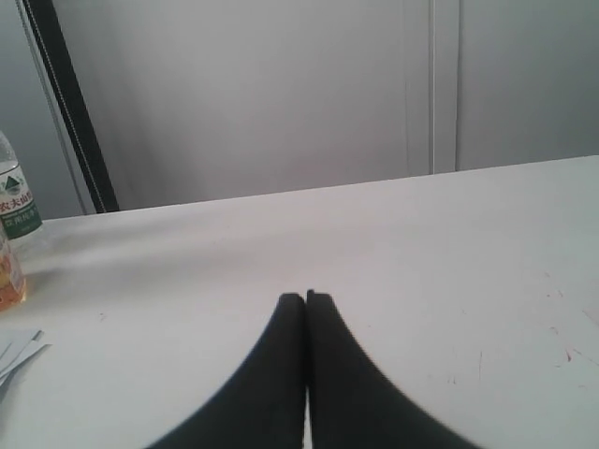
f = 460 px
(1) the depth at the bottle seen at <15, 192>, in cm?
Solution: Estimated at 61.2 centimetres.
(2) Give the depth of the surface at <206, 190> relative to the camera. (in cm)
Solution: 111.5 centimetres, roughly.
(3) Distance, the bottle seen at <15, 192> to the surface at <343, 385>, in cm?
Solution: 65.8 centimetres or so.
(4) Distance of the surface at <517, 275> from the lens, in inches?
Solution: Estimated at 18.5 inches.
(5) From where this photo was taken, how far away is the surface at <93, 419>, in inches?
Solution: Maybe 14.2 inches.
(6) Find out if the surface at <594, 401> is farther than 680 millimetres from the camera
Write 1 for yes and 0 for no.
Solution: 0
